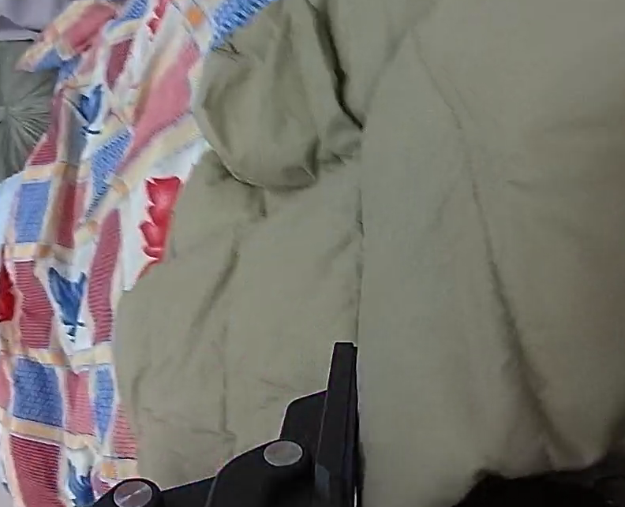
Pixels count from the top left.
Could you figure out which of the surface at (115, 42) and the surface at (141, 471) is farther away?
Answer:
the surface at (115, 42)
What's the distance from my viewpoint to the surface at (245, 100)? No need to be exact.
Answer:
~0.24 m
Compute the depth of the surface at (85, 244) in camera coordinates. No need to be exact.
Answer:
~0.62 m
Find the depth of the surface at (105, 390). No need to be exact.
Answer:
~0.48 m
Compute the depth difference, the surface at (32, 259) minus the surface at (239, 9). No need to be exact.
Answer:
~0.30 m
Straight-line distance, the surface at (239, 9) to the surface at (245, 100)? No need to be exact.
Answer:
~0.18 m
